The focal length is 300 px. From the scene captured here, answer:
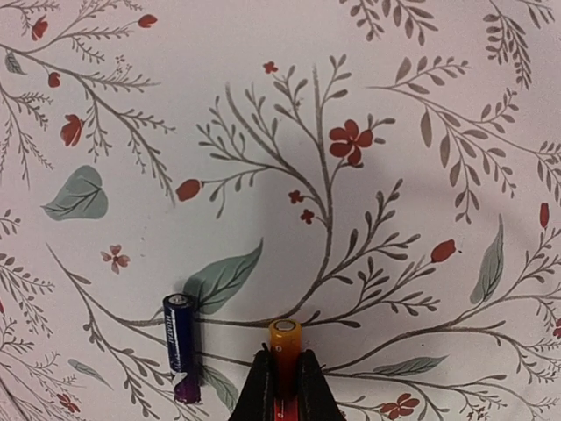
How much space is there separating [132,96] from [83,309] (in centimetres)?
8.3

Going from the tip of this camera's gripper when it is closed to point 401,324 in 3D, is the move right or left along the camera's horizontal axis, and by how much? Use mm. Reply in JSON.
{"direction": "right", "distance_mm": 40}

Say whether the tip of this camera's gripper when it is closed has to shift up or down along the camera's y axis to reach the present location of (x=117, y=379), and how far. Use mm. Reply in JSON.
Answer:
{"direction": "down", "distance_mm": 21}

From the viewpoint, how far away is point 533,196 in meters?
0.085

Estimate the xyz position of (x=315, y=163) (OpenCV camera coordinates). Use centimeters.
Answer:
(1.0, -1.3, 8.7)

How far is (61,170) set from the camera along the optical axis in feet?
0.293

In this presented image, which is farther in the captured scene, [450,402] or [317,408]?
[450,402]

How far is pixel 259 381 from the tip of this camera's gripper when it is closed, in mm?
22

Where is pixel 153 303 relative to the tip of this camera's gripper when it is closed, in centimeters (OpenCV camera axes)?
(-4.6, -1.9, 0.1)

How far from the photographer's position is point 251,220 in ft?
0.294

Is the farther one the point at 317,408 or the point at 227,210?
the point at 227,210

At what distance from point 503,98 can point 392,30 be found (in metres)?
0.047

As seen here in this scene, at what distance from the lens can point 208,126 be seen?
86mm

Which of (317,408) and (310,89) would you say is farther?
(310,89)

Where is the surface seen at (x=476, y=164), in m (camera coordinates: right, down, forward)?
(0.065, -0.015, 0.085)

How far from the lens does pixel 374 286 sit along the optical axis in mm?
91

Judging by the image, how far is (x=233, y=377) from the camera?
98mm

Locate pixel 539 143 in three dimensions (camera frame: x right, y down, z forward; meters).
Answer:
(0.098, -0.025, 0.082)

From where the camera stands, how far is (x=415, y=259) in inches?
3.52

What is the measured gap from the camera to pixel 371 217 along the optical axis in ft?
0.289

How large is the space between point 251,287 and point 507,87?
11.4cm

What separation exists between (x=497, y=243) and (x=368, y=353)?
0.061m

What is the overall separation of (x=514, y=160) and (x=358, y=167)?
6.1 centimetres

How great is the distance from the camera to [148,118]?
0.283 ft

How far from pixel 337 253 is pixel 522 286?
0.081 metres
